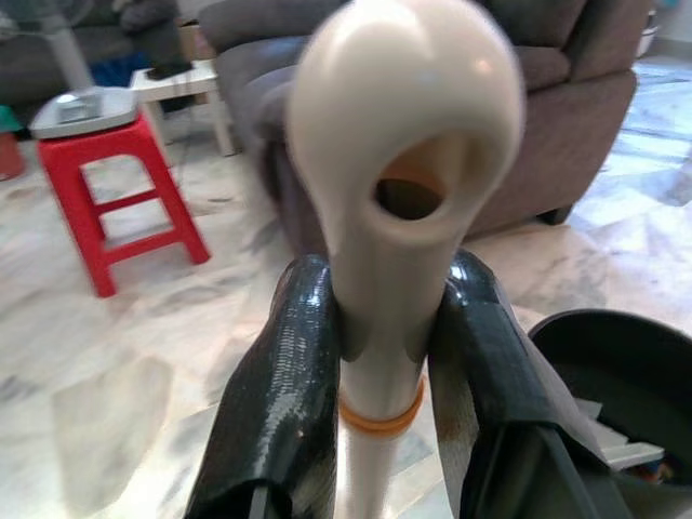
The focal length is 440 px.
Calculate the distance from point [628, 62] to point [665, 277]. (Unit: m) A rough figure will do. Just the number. 0.53
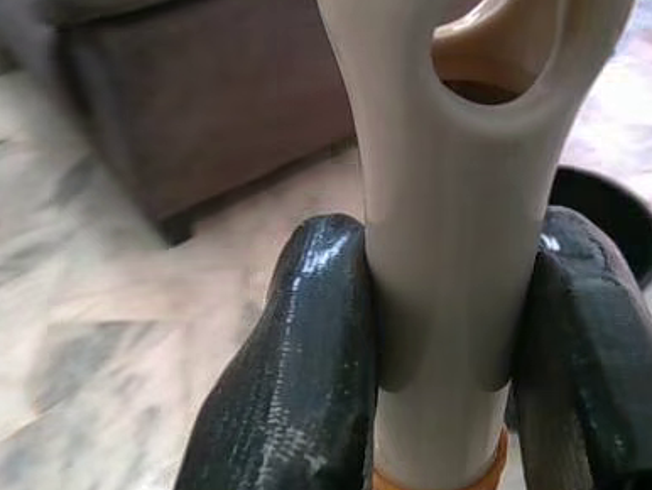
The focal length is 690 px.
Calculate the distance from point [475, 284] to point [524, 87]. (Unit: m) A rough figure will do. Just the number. 0.02
